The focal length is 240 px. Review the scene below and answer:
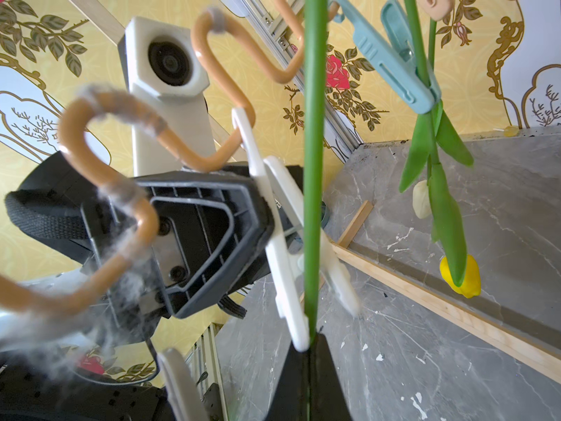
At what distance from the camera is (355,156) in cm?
75.0

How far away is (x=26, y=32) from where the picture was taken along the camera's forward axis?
21.05 inches

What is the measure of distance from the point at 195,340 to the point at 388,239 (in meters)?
0.656

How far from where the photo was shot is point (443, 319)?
30.1 centimetres

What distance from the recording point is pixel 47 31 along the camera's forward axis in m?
0.545

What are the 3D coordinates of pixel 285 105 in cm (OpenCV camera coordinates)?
(2.2, -31.0, 75.2)

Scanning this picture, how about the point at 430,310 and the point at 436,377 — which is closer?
the point at 436,377

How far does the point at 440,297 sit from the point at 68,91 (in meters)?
0.803

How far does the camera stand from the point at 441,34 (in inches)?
15.45

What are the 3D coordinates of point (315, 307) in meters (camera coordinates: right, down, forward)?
(0.012, 0.031, 0.080)

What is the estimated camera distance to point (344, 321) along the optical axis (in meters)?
0.414

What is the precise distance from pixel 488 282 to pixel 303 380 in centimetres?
34.8

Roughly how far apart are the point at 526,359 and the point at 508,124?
16.03 inches

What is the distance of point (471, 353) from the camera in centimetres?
26.0

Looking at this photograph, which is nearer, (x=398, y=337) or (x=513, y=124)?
(x=398, y=337)

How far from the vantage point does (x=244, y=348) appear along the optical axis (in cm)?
57.2

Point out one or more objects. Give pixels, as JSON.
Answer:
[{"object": "white tulip", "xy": [422, 204]}, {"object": "light-blue peg", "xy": [396, 61]}]

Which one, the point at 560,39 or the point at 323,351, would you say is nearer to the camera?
the point at 323,351
